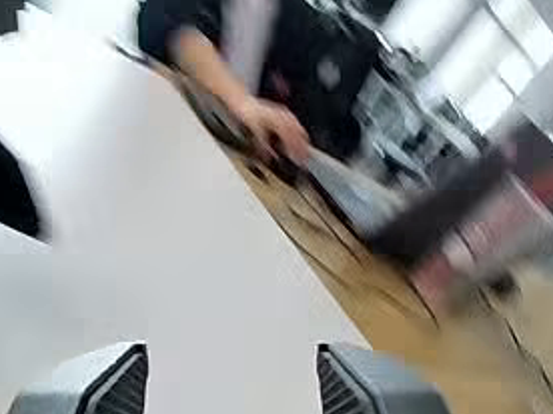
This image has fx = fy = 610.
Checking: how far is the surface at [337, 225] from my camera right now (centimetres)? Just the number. 77.2
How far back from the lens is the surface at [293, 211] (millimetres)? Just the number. 709
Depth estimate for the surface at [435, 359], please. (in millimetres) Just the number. 614
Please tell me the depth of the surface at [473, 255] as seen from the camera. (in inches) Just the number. 30.0
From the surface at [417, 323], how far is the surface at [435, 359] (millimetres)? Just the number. 63
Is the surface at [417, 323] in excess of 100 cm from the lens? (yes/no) no
